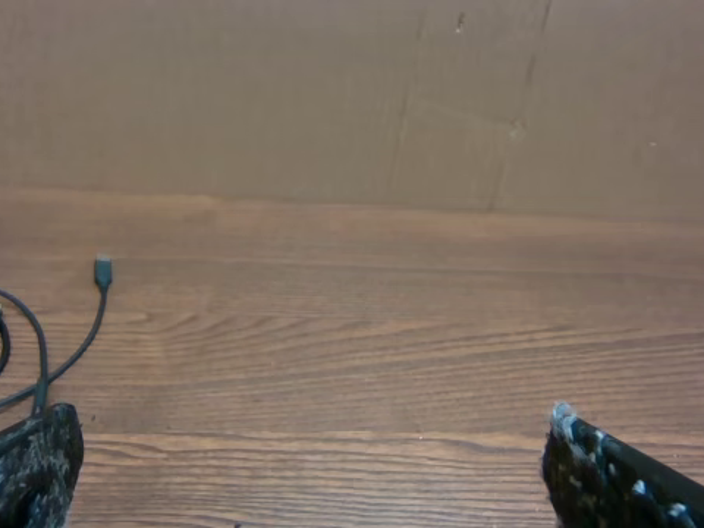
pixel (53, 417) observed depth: 82 mm
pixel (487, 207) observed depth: 653 mm
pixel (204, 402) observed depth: 307 mm
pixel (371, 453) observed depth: 291 mm
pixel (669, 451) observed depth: 328 mm
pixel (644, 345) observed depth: 430 mm
